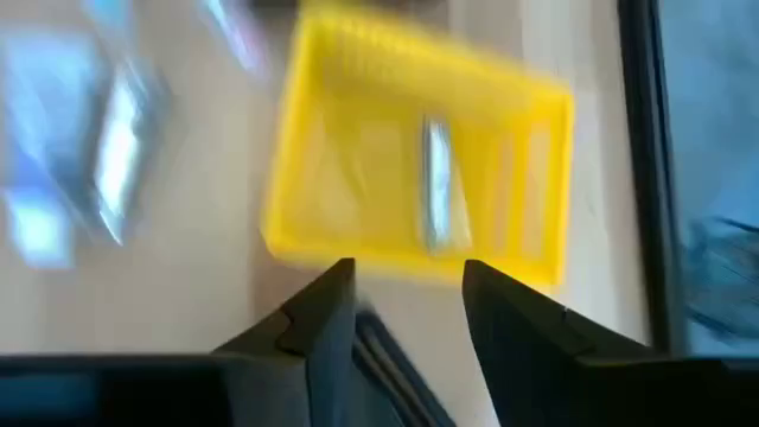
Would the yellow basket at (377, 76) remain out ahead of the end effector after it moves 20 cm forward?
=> no
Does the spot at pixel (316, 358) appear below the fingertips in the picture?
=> yes
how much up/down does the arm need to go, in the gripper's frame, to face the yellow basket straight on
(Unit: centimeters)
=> up 5.1
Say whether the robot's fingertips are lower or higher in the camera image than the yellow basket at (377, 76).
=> lower
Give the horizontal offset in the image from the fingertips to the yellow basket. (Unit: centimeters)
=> left 1.1
